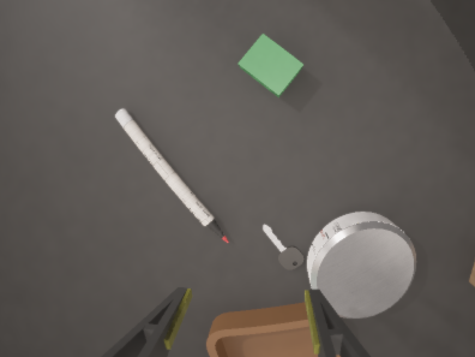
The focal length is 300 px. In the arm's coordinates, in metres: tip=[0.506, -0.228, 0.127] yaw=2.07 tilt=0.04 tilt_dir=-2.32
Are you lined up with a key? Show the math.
Key: at (286, 253)
Where the gripper would land: (262, 206)
Gap right in the picture ≈ 0.019 m
Gap up in the picture ≈ -0.039 m
Picture right, in the arm's axes = (cos(yaw), sin(yaw)) = (cos(2.07), sin(2.07)) = (-0.479, 0.878)
Picture up, in the arm's axes = (-sin(yaw), cos(yaw)) = (-0.878, -0.479)
Move = gap right * picture right + gap up * picture up = 0.019 * (-0.479, 0.878) + (-0.039) * (-0.878, -0.479) = (0.025, 0.035) m
Target = tip + move = (0.506, -0.228) + (0.025, 0.035) = (0.531, -0.193) m
Distance to move = sqrt(0.025^2 + 0.035^2) = 0.043 m
Lined up (within 0.02 m)? 0.043 >= 0.02, so no
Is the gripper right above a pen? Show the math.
Pen: at (168, 172)
Where the gripper would land: (262, 206)
Gap right in the picture ≈ -0.073 m
Gap up in the picture ≈ 0.029 m
Picture right, in the arm's axes = (cos(yaw), sin(yaw)) = (cos(2.07), sin(2.07)) = (-0.479, 0.878)
Picture up, in the arm's axes = (-sin(yaw), cos(yaw)) = (-0.878, -0.479)
Move = gap right * picture right + gap up * picture up = -0.073 * (-0.479, 0.878) + 0.029 * (-0.878, -0.479) = (0.010, -0.078) m
Target = tip + move = (0.506, -0.228) + (0.010, -0.078) = (0.516, -0.306) m
Distance to move = sqrt(0.010^2 + (-0.078)^2) = 0.079 m
Lined up (within 0.02 m)? 0.079 >= 0.02, so no
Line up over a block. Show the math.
Block: at (270, 65)
Where the gripper would land: (262, 206)
Gap right in the picture ≈ 0.007 m
Gap up in the picture ≈ 0.107 m
Picture right, in the arm's axes = (cos(yaw), sin(yaw)) = (cos(2.07), sin(2.07)) = (-0.479, 0.878)
Picture up, in the arm's axes = (-sin(yaw), cos(yaw)) = (-0.878, -0.479)
Move = gap right * picture right + gap up * picture up = 0.007 * (-0.479, 0.878) + 0.107 * (-0.878, -0.479) = (-0.097, -0.045) m
Target = tip + move = (0.506, -0.228) + (-0.097, -0.045) = (0.409, -0.273) m
Distance to move = sqrt((-0.097)^2 + (-0.045)^2) = 0.107 m
Lined up already (within 0.02 m)? 0.107 >= 0.02, so no
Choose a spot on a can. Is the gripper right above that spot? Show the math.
Can: at (361, 263)
Where the gripper would land: (262, 206)
Gap right in the picture ≈ 0.073 m
Gap up in the picture ≈ -0.036 m
Picture right, in the arm's axes = (cos(yaw), sin(yaw)) = (cos(2.07), sin(2.07)) = (-0.479, 0.878)
Picture up, in the arm's axes = (-sin(yaw), cos(yaw)) = (-0.878, -0.479)
Move = gap right * picture right + gap up * picture up = 0.073 * (-0.479, 0.878) + (-0.036) * (-0.878, -0.479) = (-0.003, 0.081) m
Target = tip + move = (0.506, -0.228) + (-0.003, 0.081) = (0.503, -0.147) m
Distance to move = sqrt((-0.003)^2 + 0.081^2) = 0.081 m
Lined up (within 0.02 m)? 0.081 >= 0.02, so no
